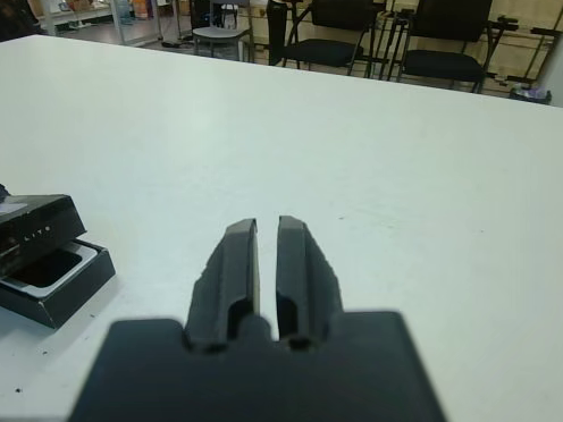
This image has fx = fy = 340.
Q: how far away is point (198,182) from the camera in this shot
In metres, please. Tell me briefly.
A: The range from the camera to point (198,182) is 0.317 m.
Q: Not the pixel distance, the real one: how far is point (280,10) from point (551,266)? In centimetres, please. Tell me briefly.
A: The distance separating point (280,10) and point (551,266) is roughly 254.3 cm.
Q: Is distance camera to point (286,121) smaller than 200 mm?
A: no
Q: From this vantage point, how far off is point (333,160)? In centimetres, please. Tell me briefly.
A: Point (333,160) appears at a camera distance of 37.0 cm.
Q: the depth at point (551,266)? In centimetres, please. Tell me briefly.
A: The distance between the lens and point (551,266) is 24.5 cm.
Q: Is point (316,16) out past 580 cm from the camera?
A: no
